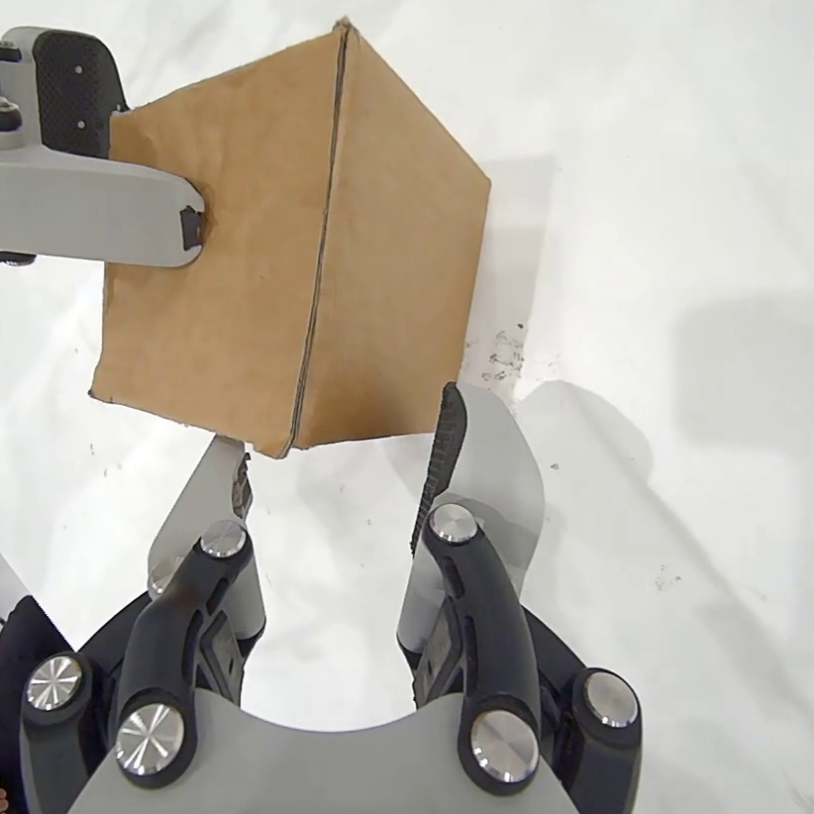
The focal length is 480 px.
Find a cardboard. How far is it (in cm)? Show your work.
Position in the image: (316, 319)
Edge pixels: (277, 456), (309, 40)
Size in the image = √((309 - 277)² + (456 - 40)²) = 417 px
True size ≈ 8.5 cm
Depth = focal length · true size / size in the image = 480 · 8.5 / 417 = 9.8 cm
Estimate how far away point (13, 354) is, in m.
0.370
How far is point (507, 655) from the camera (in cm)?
6.7
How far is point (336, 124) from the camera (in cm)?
9.2
